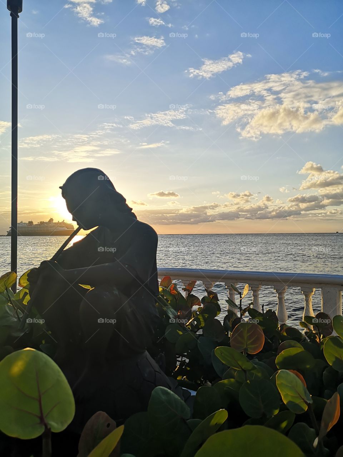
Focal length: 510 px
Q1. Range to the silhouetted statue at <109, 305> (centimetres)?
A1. about 222.9cm

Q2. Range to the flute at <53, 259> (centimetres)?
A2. about 257.3cm

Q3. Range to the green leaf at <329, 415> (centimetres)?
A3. about 143.2cm

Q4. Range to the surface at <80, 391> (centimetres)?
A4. about 228.4cm

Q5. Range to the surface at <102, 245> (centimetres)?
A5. about 265.5cm

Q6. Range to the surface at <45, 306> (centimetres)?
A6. about 228.1cm

